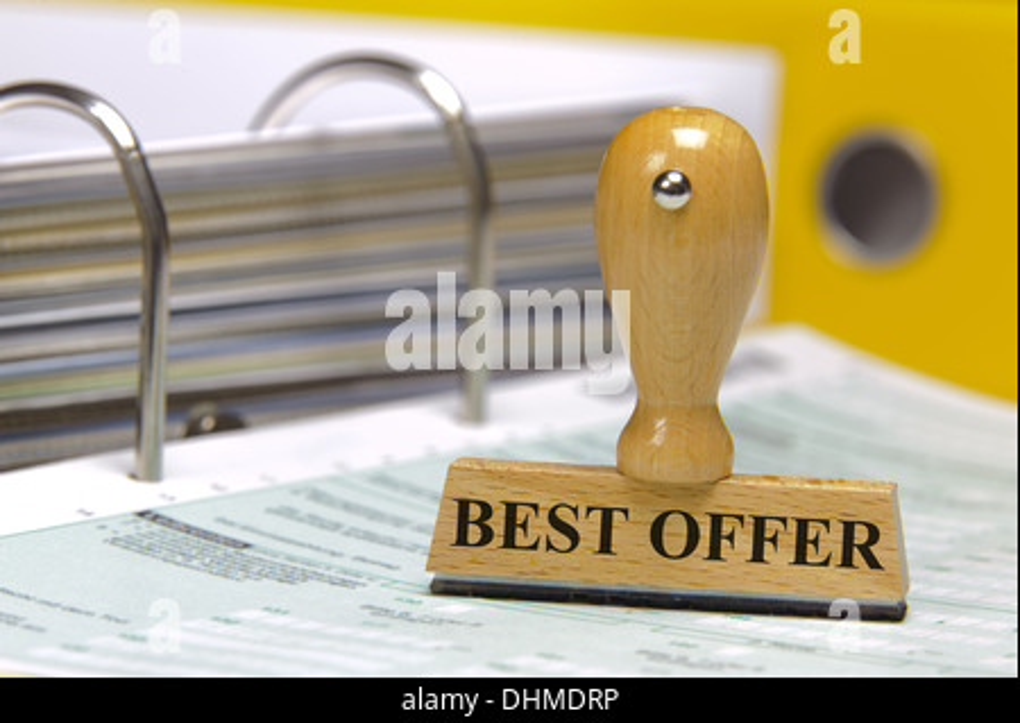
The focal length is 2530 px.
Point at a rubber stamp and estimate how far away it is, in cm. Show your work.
Location: (674, 427)
Opposite edges: (669, 604), (678, 109)
Size in the image = √((678 - 669)² + (604 - 109)²) = 495 px
Physical size ≈ 7.8 cm
Distance = focal length · physical size / size in the image = 2530 · 7.8 / 495 = 39.9 cm
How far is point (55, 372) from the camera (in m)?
0.499
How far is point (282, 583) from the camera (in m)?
0.411
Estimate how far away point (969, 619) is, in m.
0.408
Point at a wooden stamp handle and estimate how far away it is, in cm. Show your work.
Location: (681, 282)
Opposite edges: (676, 481), (685, 109)
Size in the image = √((685 - 676)² + (481 - 109)²) = 372 px
Physical size ≈ 5.7 cm
Distance = focal length · physical size / size in the image = 2530 · 5.7 / 372 = 38.8 cm
